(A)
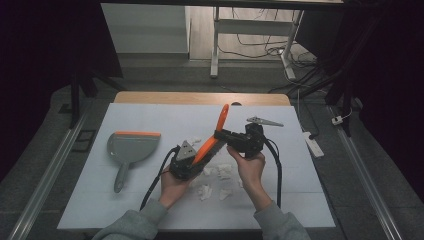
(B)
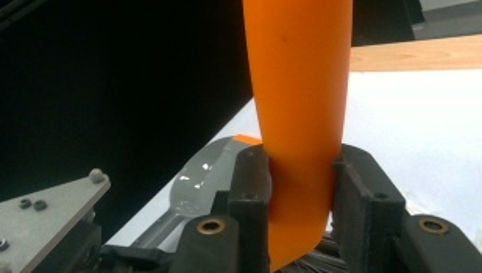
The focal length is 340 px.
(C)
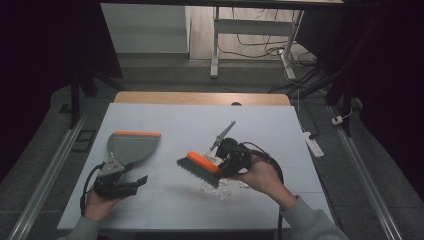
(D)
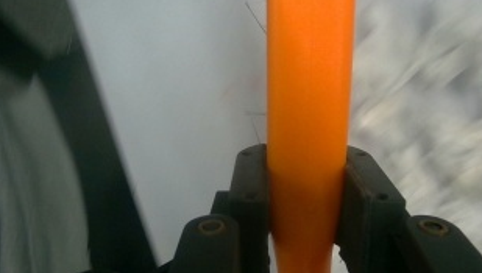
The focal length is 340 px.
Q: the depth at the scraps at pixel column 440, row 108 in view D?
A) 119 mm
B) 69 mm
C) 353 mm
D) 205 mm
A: D
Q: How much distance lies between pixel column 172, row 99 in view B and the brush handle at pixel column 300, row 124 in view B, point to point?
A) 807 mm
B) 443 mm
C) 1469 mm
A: A
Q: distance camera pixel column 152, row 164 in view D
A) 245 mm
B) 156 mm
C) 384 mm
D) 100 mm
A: A
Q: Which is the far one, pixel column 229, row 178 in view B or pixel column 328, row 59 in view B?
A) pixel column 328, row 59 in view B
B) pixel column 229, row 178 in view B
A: B
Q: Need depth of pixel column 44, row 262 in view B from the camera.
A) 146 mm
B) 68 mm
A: A
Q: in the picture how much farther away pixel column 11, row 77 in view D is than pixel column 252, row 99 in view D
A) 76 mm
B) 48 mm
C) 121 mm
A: B
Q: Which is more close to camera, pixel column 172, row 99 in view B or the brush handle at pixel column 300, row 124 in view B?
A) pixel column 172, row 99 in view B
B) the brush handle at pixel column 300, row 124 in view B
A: B
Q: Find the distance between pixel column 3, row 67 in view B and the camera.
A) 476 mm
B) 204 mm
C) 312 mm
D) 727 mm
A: D
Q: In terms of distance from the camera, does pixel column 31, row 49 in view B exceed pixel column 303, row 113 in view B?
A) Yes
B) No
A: A
